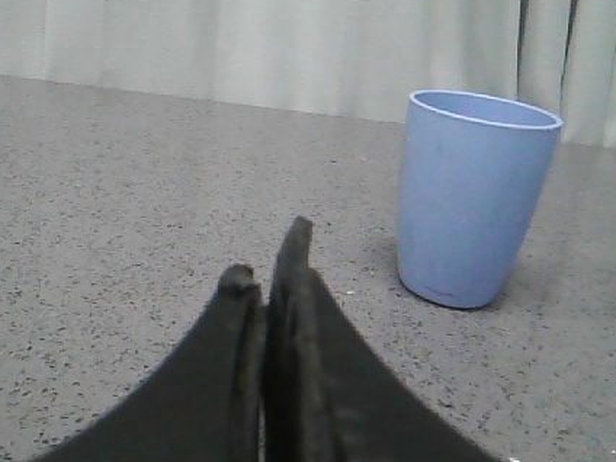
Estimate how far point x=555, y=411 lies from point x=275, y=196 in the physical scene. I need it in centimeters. 25.8 centimeters
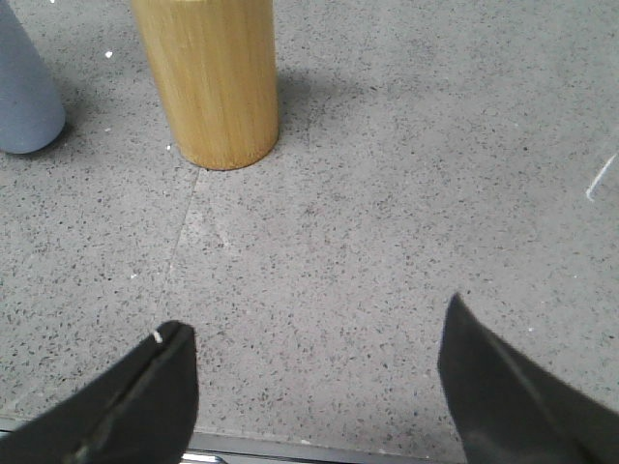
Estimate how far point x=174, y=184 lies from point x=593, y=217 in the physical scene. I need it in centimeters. 28.7 centimeters
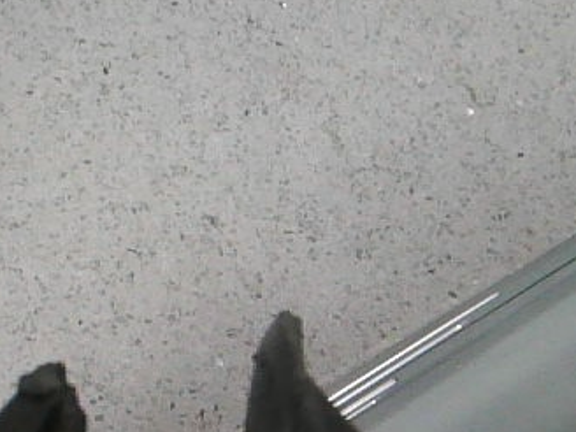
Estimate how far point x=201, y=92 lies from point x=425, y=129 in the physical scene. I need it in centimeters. 9.6 centimeters
